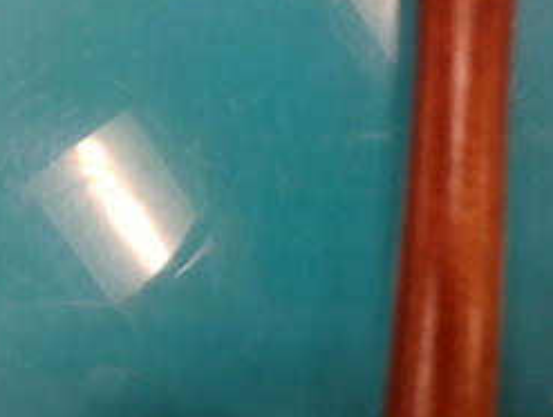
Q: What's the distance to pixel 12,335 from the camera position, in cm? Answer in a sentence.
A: Pixel 12,335 has a depth from the camera of 15.7 cm.
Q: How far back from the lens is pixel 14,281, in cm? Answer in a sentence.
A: The depth of pixel 14,281 is 15.7 cm.
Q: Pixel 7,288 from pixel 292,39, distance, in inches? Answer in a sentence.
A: The straight-line distance between pixel 7,288 and pixel 292,39 is 3.4 in.
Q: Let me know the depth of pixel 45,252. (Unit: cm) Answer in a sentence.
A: Pixel 45,252 sits 15.7 cm from the camera.
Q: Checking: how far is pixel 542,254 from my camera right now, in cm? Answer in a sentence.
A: The z-distance from the camera to pixel 542,254 is 15.6 cm.
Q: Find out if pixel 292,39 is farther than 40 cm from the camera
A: no
